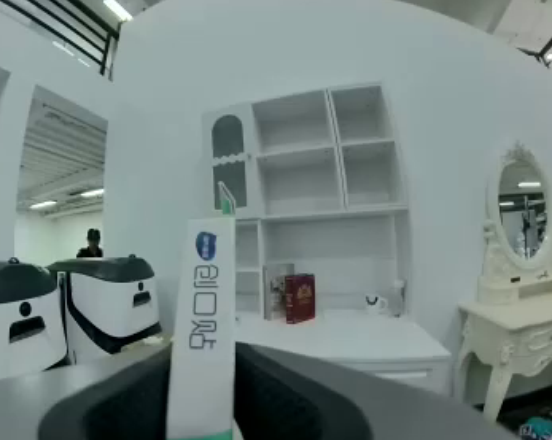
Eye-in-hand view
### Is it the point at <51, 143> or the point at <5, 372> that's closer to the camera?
point at <5, 372>

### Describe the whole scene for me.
A tall, narrow white box with printed lettering is held up close to the camera by dark gripper fingers. Behind it is a white desk with shelves above, holding some books and a mug, with an ornate dressing table and mirror to the right. On the left are two black-and-white machines, with a person in a dark cap visible beyond them.

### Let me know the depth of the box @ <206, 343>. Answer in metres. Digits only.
0.09

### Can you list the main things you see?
I see a white box held up close, a white desk with shelves, some books, a mug, a cream dressing table with an oval mirror, two black-and-white machines and a person in a cap.

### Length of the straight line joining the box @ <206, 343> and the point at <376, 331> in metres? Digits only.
1.06

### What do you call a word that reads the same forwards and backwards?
It's called a palindrome, such as the word 'level'.

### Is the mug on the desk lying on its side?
No, it's upright.

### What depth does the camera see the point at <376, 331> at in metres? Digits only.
0.96

